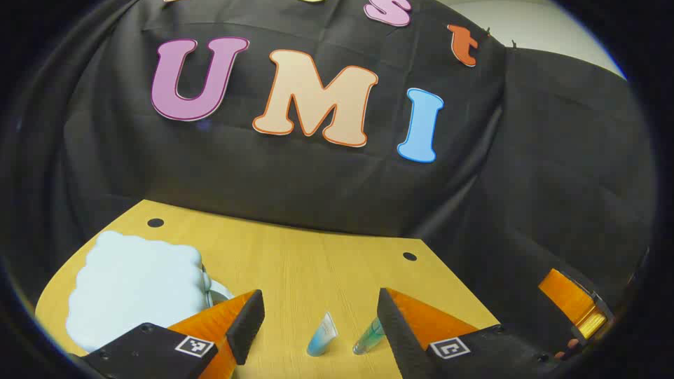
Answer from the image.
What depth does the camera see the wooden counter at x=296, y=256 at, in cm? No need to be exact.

57 cm.

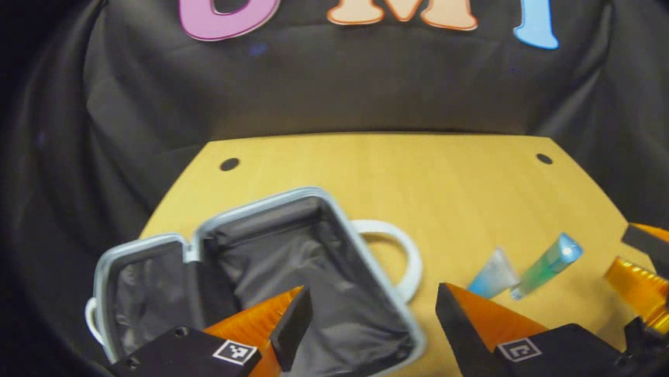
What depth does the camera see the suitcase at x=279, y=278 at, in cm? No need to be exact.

33 cm.

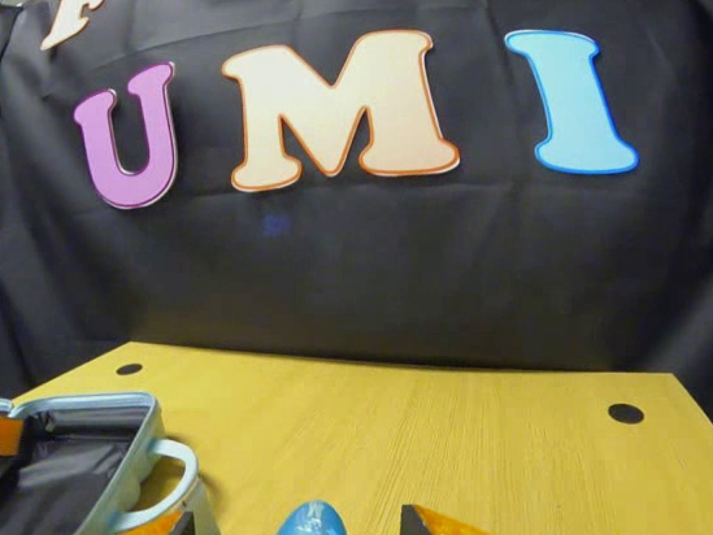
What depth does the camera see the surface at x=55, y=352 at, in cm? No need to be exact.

88 cm.

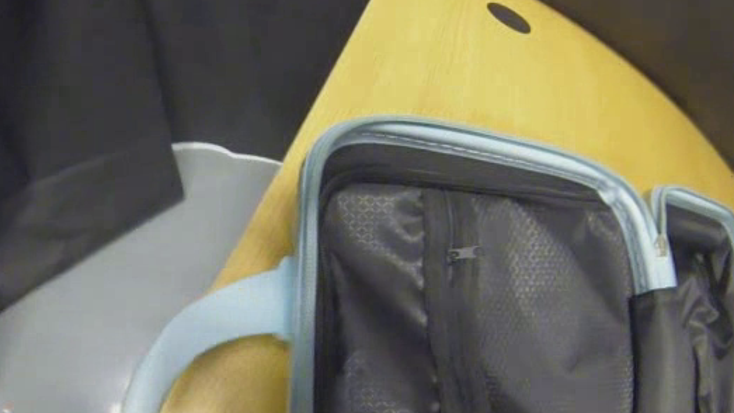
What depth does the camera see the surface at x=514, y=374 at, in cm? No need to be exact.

20 cm.

